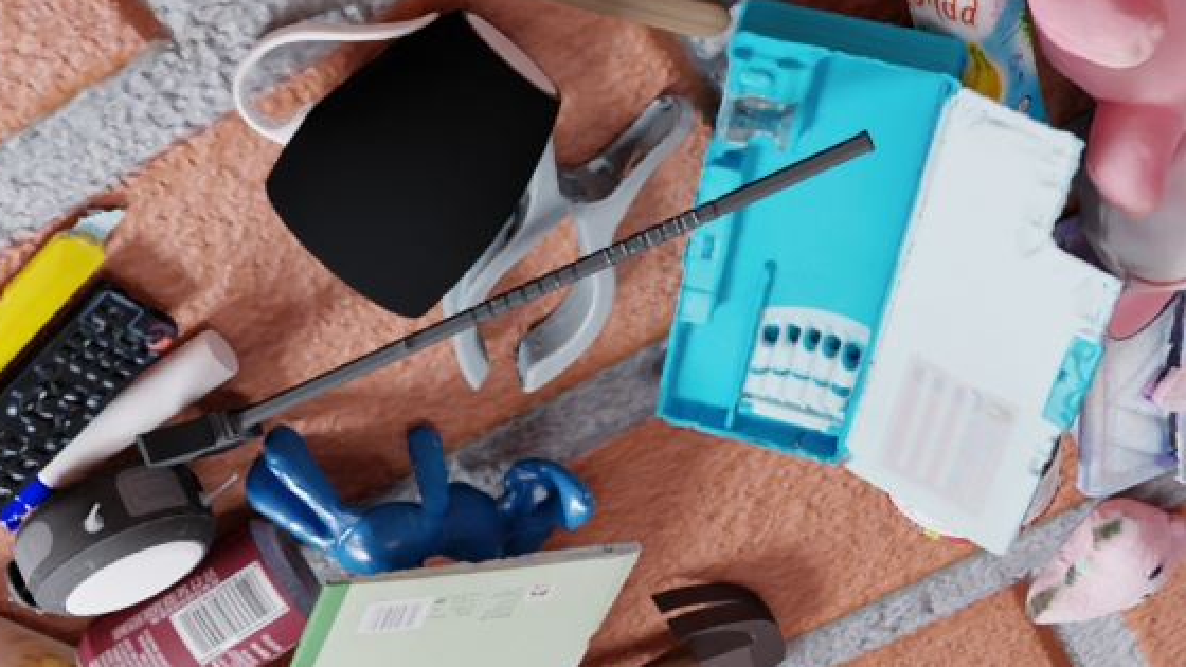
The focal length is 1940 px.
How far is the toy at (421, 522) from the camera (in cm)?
92.9
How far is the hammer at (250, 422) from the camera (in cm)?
79.6
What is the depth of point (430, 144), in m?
0.703
